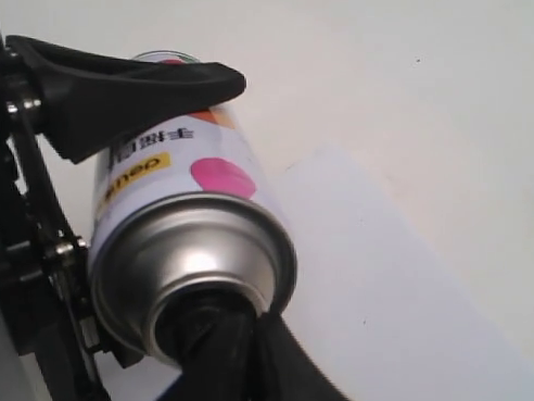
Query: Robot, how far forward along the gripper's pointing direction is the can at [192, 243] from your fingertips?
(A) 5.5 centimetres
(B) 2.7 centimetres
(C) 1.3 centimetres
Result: B
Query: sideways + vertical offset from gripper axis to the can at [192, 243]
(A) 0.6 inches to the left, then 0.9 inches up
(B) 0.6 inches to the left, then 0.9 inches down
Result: A
